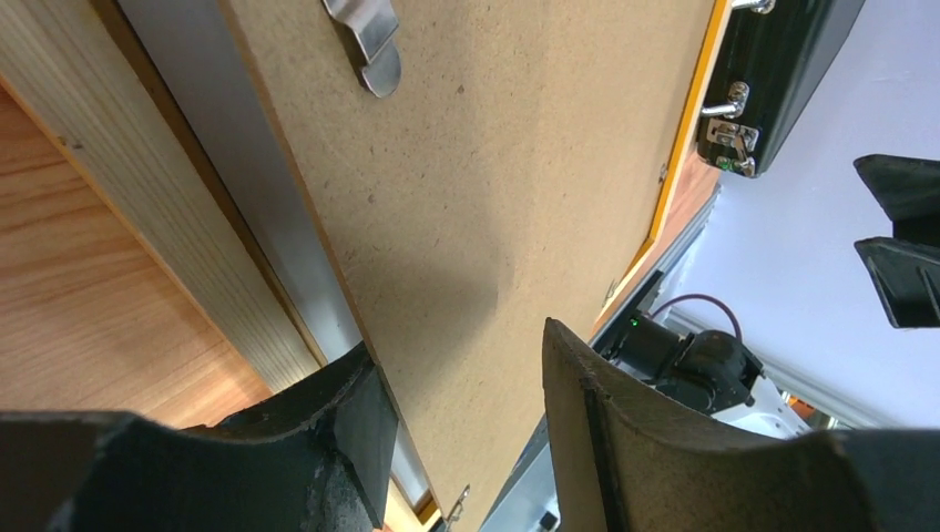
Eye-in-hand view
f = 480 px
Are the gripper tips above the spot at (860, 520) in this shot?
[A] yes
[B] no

A

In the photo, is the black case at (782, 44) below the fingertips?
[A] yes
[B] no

B

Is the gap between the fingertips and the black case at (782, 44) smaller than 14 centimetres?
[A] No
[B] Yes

A

